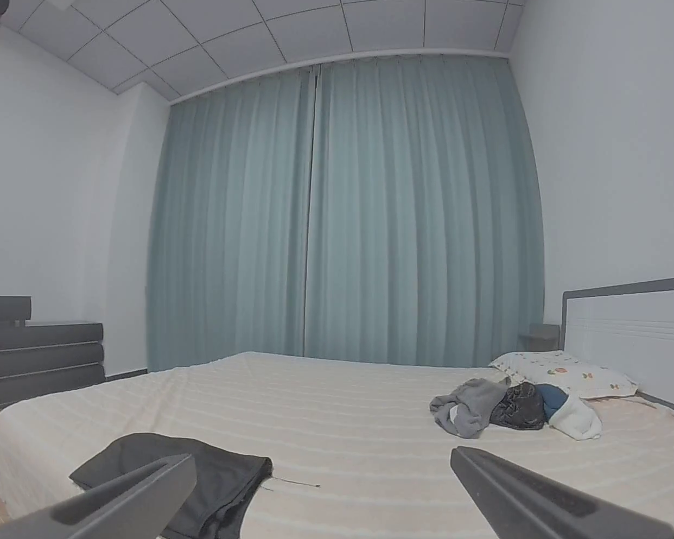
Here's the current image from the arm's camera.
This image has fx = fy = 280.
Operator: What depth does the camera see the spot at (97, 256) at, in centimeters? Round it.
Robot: about 198 cm
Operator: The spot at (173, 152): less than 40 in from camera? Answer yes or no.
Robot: no
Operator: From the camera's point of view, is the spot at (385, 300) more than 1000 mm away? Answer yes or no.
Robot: yes
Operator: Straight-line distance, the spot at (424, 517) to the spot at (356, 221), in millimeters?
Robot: about 1824 mm
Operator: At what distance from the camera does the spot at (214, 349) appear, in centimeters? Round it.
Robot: about 210 cm
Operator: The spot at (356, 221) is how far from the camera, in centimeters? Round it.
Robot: about 200 cm
